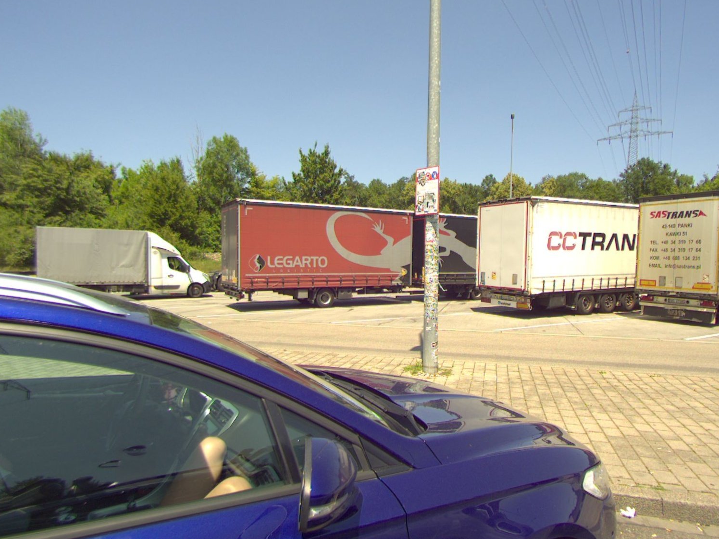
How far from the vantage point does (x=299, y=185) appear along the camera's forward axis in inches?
1718

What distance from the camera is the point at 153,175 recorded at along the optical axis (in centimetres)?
3822

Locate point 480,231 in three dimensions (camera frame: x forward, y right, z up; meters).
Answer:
(17.51, 4.51, 1.36)

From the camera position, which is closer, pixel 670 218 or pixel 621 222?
pixel 670 218

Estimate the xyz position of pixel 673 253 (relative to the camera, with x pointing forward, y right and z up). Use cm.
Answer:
(1507, 1012, 50)

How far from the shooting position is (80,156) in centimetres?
4470

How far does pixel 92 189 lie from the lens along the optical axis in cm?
4062

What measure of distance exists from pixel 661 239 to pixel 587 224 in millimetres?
2497

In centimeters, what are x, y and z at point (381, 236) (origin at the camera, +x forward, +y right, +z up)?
(2047, 98, 139)

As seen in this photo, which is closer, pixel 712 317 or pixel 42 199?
pixel 712 317

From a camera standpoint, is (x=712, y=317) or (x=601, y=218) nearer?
(x=712, y=317)

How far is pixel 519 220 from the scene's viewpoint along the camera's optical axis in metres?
15.9

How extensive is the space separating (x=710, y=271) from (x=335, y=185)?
35.4 meters

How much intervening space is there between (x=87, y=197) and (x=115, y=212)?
3023 mm

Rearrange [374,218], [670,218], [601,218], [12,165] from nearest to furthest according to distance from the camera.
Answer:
1. [670,218]
2. [601,218]
3. [374,218]
4. [12,165]

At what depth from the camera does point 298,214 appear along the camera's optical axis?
60.8ft

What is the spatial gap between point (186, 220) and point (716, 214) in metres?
33.9

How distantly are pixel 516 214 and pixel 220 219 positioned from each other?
1149 centimetres

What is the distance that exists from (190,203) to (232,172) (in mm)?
4849

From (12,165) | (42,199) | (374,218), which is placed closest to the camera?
(374,218)

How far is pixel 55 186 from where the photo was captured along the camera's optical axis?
121ft

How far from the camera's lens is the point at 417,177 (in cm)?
658

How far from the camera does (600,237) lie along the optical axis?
17.6m
